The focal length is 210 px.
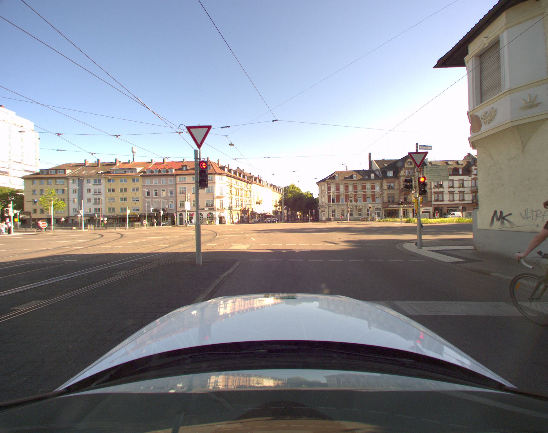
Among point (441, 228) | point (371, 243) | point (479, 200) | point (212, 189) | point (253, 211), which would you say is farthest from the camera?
point (253, 211)

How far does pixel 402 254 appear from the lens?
792cm

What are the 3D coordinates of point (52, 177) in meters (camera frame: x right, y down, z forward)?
(-64.15, -10.74, 58.48)

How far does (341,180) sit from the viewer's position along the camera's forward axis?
187 feet

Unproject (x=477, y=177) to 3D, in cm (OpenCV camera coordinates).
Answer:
(721, -136, 741)

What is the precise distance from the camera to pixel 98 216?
56939 mm

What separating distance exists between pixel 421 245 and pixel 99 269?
1247cm

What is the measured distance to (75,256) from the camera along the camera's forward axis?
26.7 ft

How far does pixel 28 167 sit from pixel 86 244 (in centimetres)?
11092

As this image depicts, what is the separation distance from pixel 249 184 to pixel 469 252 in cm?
7090

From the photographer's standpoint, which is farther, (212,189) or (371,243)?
(212,189)

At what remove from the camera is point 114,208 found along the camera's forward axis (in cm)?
5826

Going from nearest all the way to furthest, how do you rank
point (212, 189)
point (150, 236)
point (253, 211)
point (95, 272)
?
point (95, 272)
point (150, 236)
point (212, 189)
point (253, 211)

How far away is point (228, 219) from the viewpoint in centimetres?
6059

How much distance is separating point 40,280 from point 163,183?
200ft

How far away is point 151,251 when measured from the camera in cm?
912

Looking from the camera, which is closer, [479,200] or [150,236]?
[479,200]

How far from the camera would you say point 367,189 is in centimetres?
5756

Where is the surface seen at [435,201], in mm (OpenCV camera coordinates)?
(43706, -3832, 56956)

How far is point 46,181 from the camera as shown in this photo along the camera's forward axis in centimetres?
5884

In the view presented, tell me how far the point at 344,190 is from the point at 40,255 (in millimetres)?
57254

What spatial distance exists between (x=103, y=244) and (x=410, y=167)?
6620cm

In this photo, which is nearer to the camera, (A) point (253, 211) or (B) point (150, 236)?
(B) point (150, 236)
